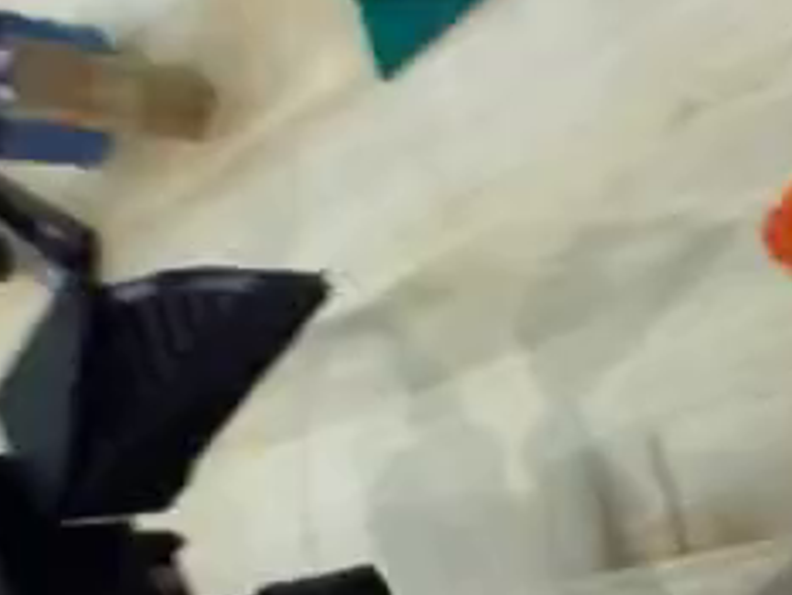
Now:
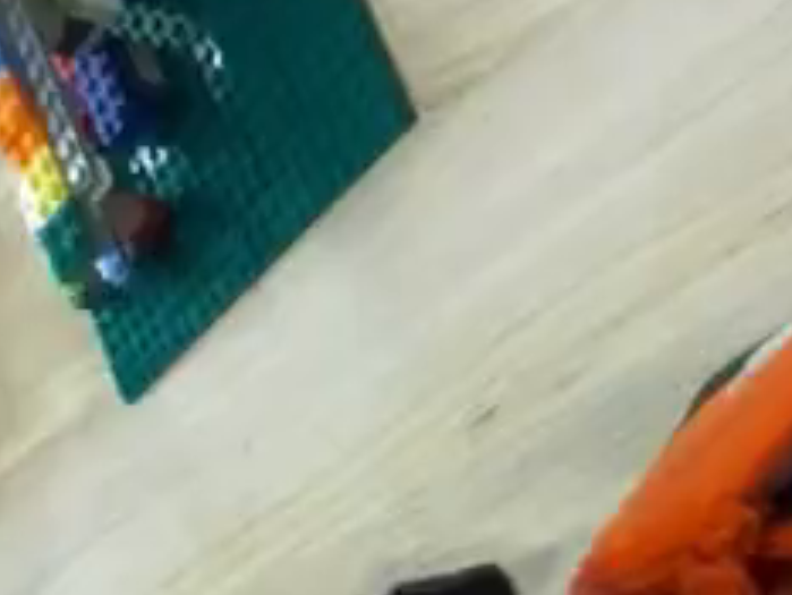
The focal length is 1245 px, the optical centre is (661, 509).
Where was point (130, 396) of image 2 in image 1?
[385, 75]
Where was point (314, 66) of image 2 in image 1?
out of view
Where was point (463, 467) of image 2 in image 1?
[665, 152]
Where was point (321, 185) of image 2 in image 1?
out of view
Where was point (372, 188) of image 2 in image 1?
out of view
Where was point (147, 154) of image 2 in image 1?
out of view
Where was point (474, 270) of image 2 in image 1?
out of view
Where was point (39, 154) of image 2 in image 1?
out of view
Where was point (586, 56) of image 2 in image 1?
out of view
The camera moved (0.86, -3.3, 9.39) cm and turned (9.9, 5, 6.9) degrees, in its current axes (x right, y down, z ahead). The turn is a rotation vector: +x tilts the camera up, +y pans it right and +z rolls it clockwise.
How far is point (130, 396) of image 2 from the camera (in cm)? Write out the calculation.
Match in image 1: (385, 75)
Lens distortion: small
Without the rotation = (385, 75) rotated by (-9.9, -5, -6.9) degrees = (246, 338)
Shift in x = 246 - 130 = 116 px
Pixels from centre = 246 - 661 = -415 px
Depth = (focal length · move right - pixels from centre · move ahead) / shift = (1245 · 0.86 - (-415) · 9.39) / 116 = (1070.7 - (-3896.85)) / 116 = 4967.55 / 116 = 42.8 cm
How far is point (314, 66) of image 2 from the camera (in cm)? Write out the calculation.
Match in image 1: out of view, so can't triangulate
Estimated depth ≈ 36.5 cm
